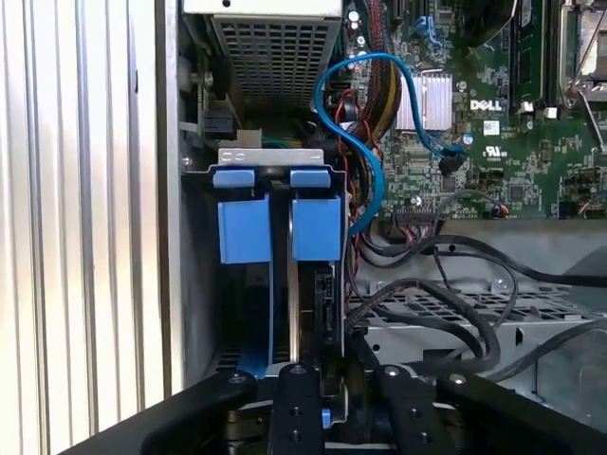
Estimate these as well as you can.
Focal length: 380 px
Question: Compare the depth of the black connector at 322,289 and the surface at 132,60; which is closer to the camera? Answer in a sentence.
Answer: It's the black connector at 322,289.

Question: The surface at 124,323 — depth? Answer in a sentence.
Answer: The depth is 30.6 centimeters.

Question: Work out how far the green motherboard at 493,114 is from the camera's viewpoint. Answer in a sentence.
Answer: I'd say 30.2 centimeters.

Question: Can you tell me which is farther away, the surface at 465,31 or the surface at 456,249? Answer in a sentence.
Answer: The surface at 456,249 is more distant.

